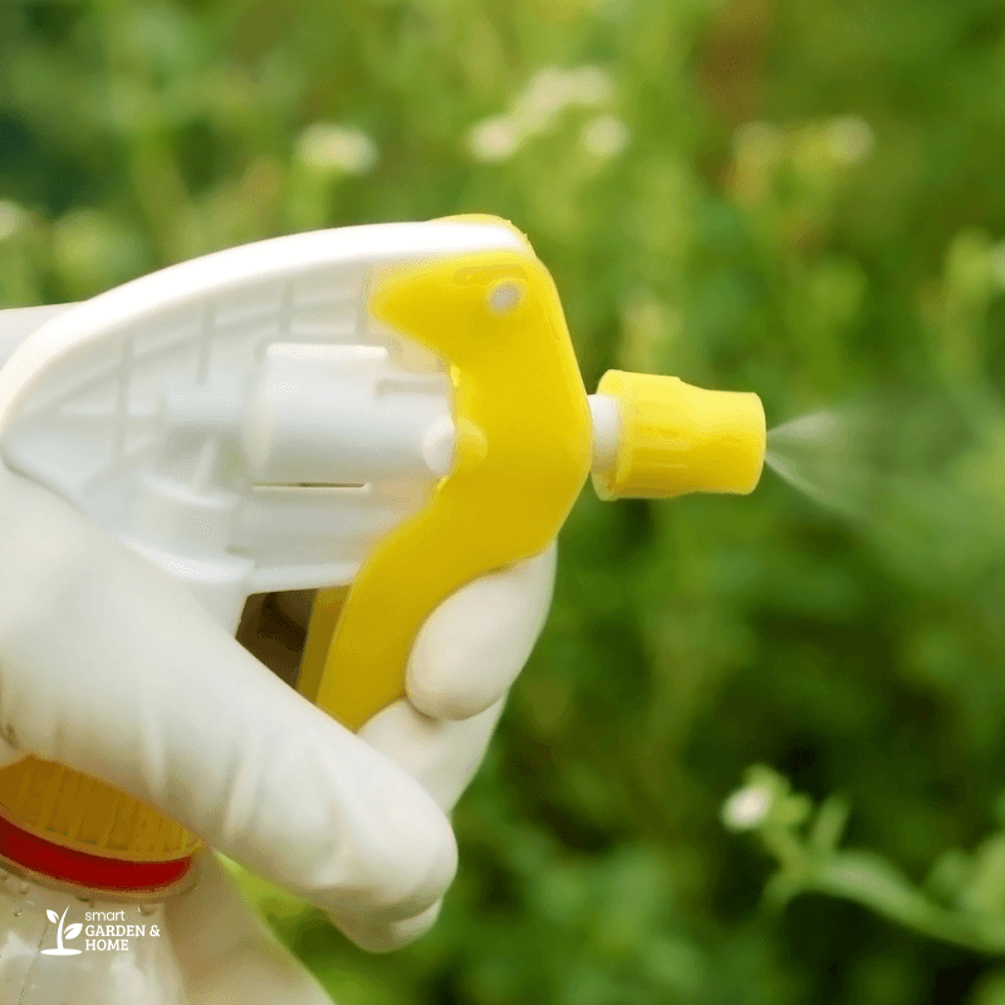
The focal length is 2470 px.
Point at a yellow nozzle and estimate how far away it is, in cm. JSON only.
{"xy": [679, 439], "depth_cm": 34.9}
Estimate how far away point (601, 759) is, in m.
0.592
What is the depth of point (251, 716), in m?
0.322
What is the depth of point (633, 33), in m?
0.615
